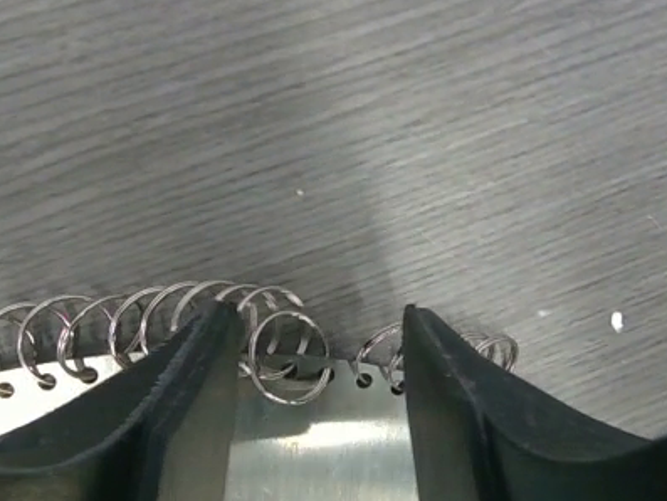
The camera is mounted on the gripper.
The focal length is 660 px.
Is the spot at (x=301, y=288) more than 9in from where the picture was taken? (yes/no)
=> no
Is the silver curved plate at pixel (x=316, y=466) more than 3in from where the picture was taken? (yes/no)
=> yes
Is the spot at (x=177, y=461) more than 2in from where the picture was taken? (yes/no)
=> yes
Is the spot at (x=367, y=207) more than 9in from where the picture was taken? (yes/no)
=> no
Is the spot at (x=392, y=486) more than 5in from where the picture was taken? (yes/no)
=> yes
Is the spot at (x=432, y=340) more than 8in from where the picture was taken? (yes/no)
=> no
